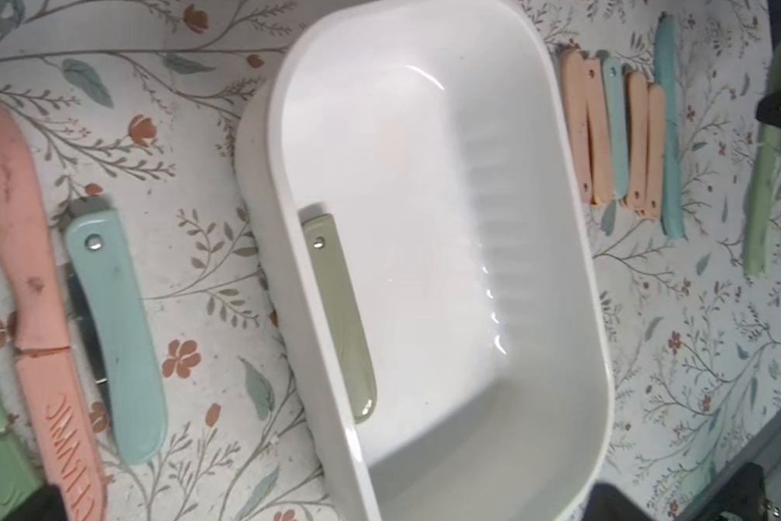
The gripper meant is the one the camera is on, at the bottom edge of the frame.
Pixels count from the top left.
Input: Please report the distance between the fingertips and the white storage box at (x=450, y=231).
Options: 324 mm | 157 mm | 226 mm
Output: 226 mm
